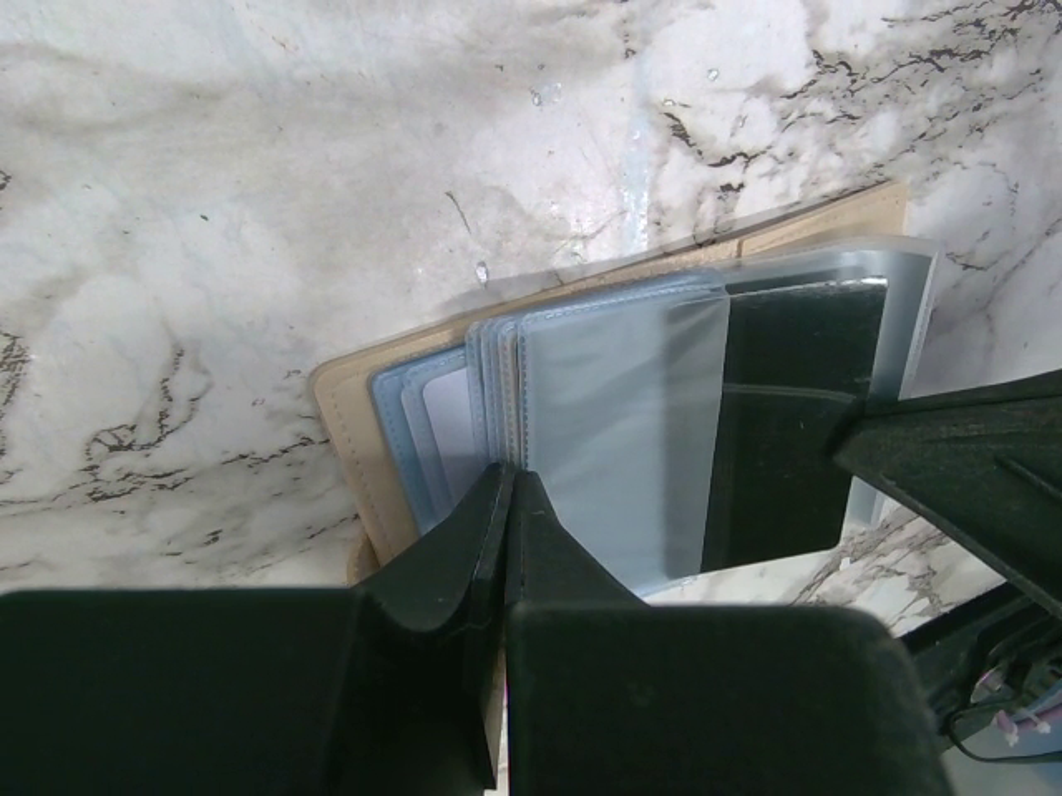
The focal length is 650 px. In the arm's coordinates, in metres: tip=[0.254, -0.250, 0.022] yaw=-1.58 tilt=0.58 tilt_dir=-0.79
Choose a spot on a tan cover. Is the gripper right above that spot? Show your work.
Tan cover: pixel (875, 211)
Going straight down, the gripper lands at: (488, 462)
Gap right in the picture ≈ 0.107 m
Gap up in the picture ≈ 0.052 m
Picture right, in the arm's axes = (cos(yaw), sin(yaw)) = (cos(-1.58), sin(-1.58)) = (-0.009, -1.000)
Picture up, in the arm's axes = (-sin(yaw), cos(yaw)) = (1.000, -0.009)
Move = gap right * picture right + gap up * picture up = 0.107 * (-0.009, -1.000) + 0.052 * (1.000, -0.009) = (0.051, -0.107) m
New position = tip + move = (0.254, -0.250) + (0.051, -0.107) = (0.305, -0.357) m
Length of the move = sqrt(0.051^2 + (-0.107)^2) = 0.119 m
Lined up (within 0.02 m)? 0.119 >= 0.02, so no
